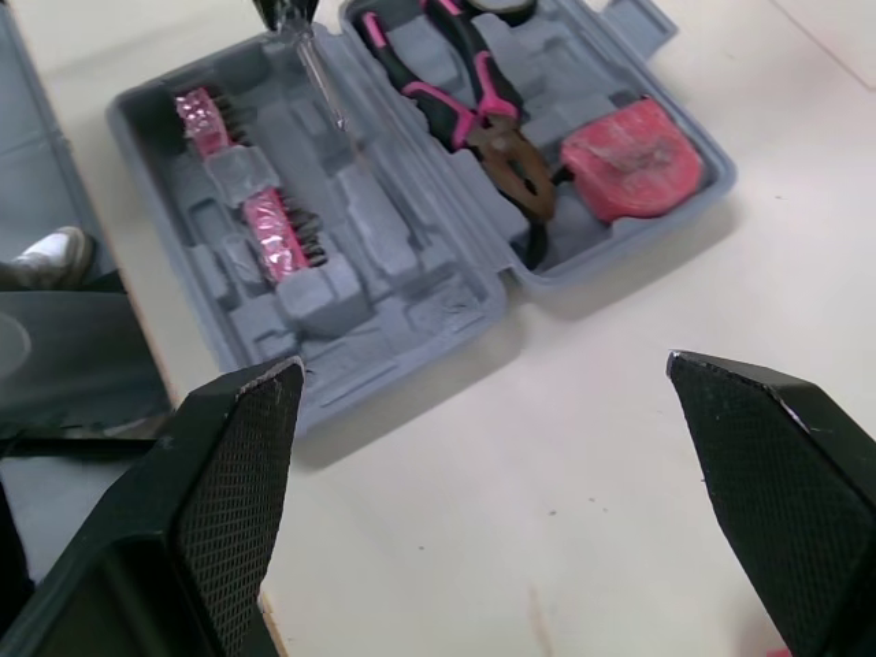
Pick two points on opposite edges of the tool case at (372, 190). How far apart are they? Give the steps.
Actual size ≈ 25.0 cm
Edge pixels: (178, 277), (647, 68)
Size in pixels = √((647 − 178)² + (277 − 68)²) = 513 px
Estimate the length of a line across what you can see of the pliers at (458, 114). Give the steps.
Actual size ≈ 4.9 cm
Edge pixels: (430, 133), (508, 82)
Size in pixels = √((508 − 430)² + (133 − 82)²) = 93 px
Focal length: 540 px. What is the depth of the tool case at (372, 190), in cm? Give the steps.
Distance = focal length × actual size ÷ size in pixels = 540 × 25.0 ÷ 513 = 26.3 cm
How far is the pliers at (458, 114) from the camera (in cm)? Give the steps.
Distance = focal length × actual size ÷ size in pixels = 540 × 4.9 ÷ 93 = 28.5 cm
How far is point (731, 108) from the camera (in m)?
0.282
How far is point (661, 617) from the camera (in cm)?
20.3
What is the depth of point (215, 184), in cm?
25.3
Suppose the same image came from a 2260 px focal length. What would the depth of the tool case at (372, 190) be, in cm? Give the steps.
Distance = focal length × actual size ÷ size in pixels = 2260 × 25.0 ÷ 513 = 110.1 cm
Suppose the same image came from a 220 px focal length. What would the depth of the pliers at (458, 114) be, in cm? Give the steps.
Distance = focal length × actual size ÷ size in pixels = 220 × 4.9 ÷ 93 = 11.6 cm
